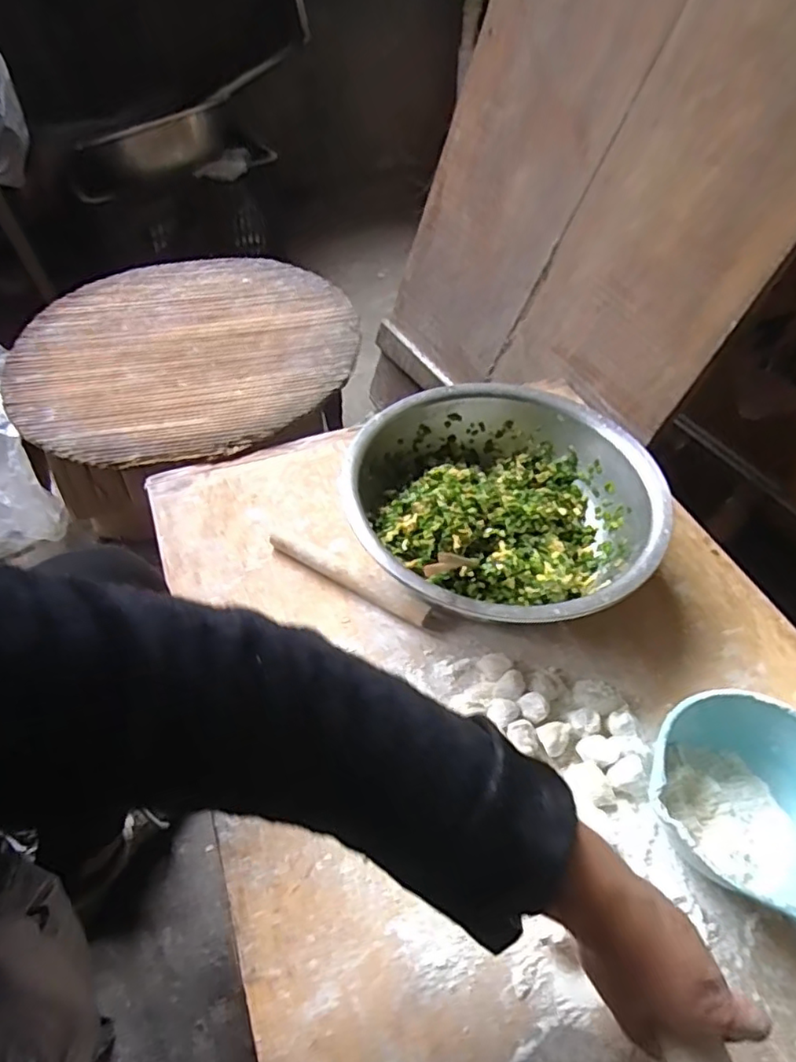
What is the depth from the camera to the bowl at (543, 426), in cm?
64.4
